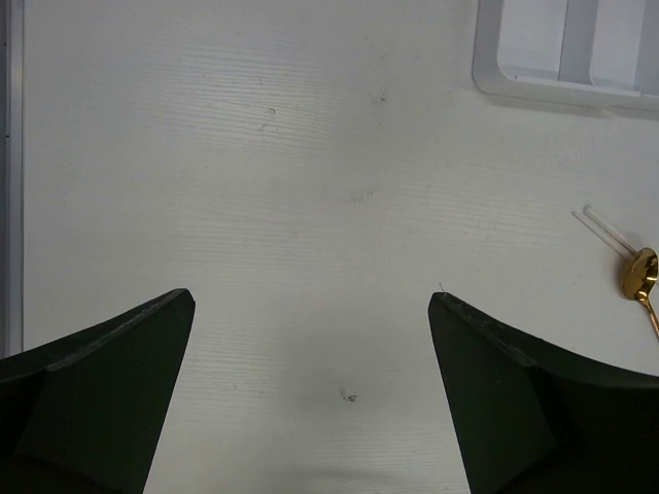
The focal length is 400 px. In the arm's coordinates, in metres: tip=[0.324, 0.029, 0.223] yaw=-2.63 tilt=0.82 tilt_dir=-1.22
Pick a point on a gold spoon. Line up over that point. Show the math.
Gold spoon: pixel (639, 277)
Going straight down, the gripper lands at: (280, 254)
Gap right in the picture ~ 0.350 m
Gap up in the picture ~ -0.022 m
Picture right, in the arm's axes = (cos(yaw), sin(yaw)) = (cos(-2.63), sin(-2.63)) = (-0.872, -0.490)
Picture up, in the arm's axes = (-sin(yaw), cos(yaw)) = (0.490, -0.872)
Move = gap right * picture right + gap up * picture up = 0.350 * (-0.872, -0.490) + (-0.022) * (0.490, -0.872) = (-0.316, -0.152) m
Goal = tip + move = (0.324, 0.029) + (-0.316, -0.152) = (0.008, -0.123) m
Distance to move = sqrt((-0.316)**2 + (-0.152)**2) = 0.351 m
Lined up before the move (within 0.02 m)? 0.351 >= 0.02, so no
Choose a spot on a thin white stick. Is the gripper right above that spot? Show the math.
Thin white stick: pixel (589, 211)
Going straight down, the gripper lands at: (280, 254)
Gap right in the picture ~ 0.302 m
Gap up in the picture ~ 0.042 m
Picture right, in the arm's axes = (cos(yaw), sin(yaw)) = (cos(-2.63), sin(-2.63)) = (-0.872, -0.490)
Picture up, in the arm's axes = (-sin(yaw), cos(yaw)) = (0.490, -0.872)
Move = gap right * picture right + gap up * picture up = 0.302 * (-0.872, -0.490) + 0.042 * (0.490, -0.872) = (-0.243, -0.185) m
Goal = tip + move = (0.324, 0.029) + (-0.243, -0.185) = (0.081, -0.156) m
Distance to move = sqrt((-0.243)**2 + (-0.185)**2) = 0.305 m
Lined up (within 0.02 m)? 0.305 >= 0.02, so no
